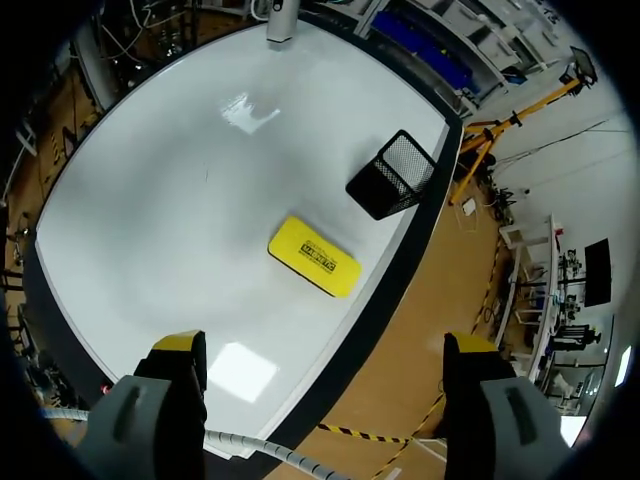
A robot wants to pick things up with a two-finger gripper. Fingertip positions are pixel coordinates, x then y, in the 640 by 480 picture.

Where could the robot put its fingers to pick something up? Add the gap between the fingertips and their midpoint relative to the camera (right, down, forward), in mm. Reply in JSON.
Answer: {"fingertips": [[297, 285], [328, 237]], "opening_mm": 72, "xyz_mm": [-15, 20, 259]}

